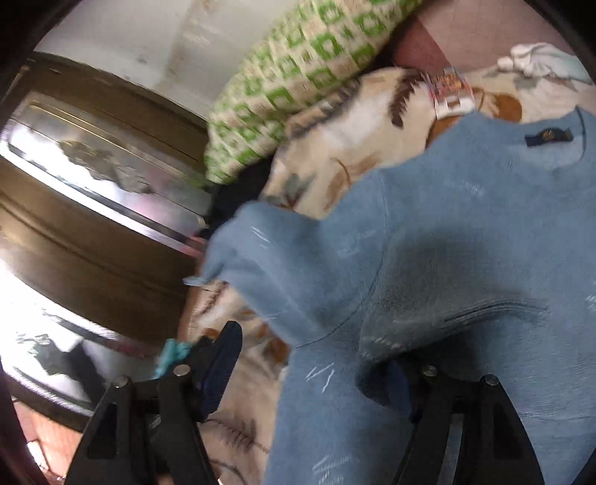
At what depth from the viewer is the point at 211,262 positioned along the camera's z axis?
19.19 inches

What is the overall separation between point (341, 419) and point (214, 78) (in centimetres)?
114.2

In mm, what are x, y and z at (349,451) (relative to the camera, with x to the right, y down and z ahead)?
(39, 155, 138)

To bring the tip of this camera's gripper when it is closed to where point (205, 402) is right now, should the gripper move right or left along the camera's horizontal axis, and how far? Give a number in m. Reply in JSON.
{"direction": "left", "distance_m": 0.036}

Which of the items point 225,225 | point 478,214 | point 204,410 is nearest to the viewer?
point 204,410

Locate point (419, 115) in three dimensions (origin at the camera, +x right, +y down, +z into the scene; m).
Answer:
(0.158, -0.199, 0.233)

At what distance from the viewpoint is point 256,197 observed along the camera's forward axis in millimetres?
445

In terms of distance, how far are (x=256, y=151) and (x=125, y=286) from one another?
75.9cm

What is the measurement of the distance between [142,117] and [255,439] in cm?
117.4

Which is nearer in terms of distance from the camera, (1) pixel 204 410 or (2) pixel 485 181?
(1) pixel 204 410

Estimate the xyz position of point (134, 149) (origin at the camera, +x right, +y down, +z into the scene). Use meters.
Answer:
(-0.713, -0.483, 0.691)

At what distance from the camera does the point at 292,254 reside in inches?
9.21

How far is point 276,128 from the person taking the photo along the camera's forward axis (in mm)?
393

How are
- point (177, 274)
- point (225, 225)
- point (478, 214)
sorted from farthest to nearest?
point (177, 274)
point (225, 225)
point (478, 214)

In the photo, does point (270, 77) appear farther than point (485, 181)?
Yes

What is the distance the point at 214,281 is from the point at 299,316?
32.1cm

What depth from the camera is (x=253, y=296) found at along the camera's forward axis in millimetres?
329

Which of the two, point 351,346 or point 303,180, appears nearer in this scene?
point 351,346

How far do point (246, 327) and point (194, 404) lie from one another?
26.8 centimetres

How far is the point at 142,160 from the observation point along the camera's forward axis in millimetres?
726

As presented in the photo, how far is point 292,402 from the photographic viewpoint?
192 mm

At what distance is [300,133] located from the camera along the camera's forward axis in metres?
0.391

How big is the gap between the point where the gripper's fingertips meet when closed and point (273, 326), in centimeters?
13.9

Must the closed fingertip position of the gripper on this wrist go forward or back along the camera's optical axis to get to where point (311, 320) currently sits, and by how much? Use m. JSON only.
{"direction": "forward", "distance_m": 0.094}

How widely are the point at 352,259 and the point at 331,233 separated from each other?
0.046m

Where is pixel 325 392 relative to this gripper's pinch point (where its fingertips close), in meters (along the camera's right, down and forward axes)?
(0.019, 0.077, 0.050)

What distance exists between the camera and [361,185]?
0.804ft
